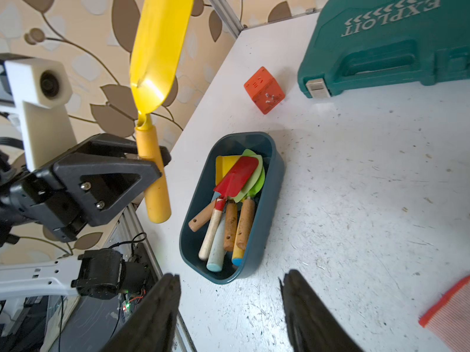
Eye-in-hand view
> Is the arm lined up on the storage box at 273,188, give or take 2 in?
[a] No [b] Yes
[a] No
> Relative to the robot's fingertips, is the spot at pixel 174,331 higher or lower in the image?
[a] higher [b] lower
[b] lower
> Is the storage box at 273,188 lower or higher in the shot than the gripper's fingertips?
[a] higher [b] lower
[a] higher
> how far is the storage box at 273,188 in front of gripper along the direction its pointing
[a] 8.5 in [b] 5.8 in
[a] 8.5 in
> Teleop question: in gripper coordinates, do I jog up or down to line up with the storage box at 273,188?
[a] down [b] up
[a] down
